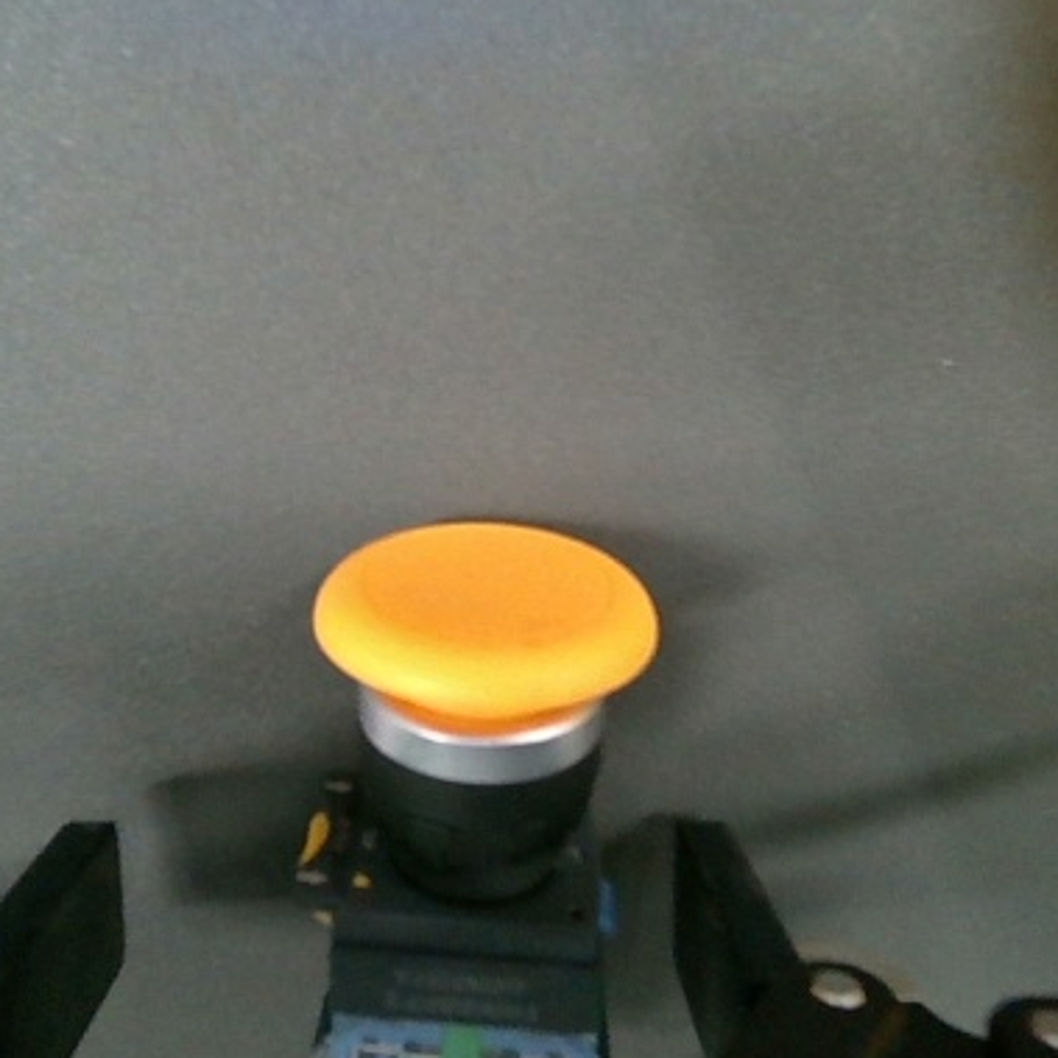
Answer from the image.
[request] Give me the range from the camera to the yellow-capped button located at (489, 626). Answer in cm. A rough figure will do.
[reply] 12 cm
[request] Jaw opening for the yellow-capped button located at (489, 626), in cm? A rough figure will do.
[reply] 4 cm
